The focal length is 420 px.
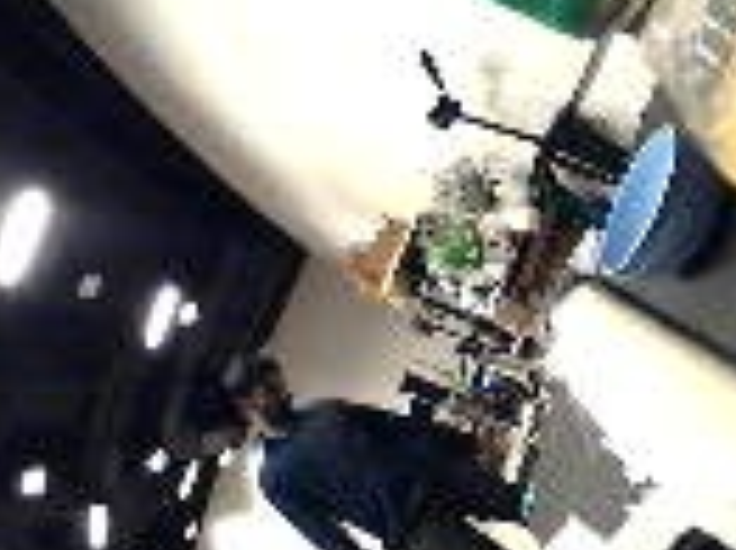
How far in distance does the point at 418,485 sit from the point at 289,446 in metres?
0.449

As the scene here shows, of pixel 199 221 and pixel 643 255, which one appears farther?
pixel 199 221

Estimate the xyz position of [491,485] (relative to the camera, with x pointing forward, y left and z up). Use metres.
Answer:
(1.423, -0.401, -0.767)

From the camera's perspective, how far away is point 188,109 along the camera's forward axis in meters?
2.956

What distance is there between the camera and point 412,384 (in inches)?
204.37

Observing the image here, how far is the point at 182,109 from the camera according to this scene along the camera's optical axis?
3.047m

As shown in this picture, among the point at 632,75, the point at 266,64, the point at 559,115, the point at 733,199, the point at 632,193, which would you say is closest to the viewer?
the point at 733,199

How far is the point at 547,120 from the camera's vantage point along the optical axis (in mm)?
1174

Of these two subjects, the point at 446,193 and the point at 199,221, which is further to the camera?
the point at 199,221

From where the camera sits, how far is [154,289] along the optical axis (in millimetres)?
4461

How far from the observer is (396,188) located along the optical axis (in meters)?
2.414

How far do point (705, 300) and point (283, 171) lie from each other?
125.28 inches

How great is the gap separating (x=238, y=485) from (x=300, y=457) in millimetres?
5846

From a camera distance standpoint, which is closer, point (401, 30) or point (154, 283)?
point (401, 30)

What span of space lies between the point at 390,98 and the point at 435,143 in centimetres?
27.9

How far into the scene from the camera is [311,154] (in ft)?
8.305

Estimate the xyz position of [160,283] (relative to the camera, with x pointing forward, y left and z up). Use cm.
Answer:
(451.5, 218.7, -10.4)

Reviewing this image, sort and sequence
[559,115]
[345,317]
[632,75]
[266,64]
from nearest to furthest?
[632,75] → [559,115] → [266,64] → [345,317]

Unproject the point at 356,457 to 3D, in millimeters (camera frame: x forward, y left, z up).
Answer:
(1409, 61, -602)

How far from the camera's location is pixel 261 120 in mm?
2423

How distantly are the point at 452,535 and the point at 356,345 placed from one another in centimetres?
494.4

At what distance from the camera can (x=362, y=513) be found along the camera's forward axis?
137.9cm

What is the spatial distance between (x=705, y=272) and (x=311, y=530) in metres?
1.408
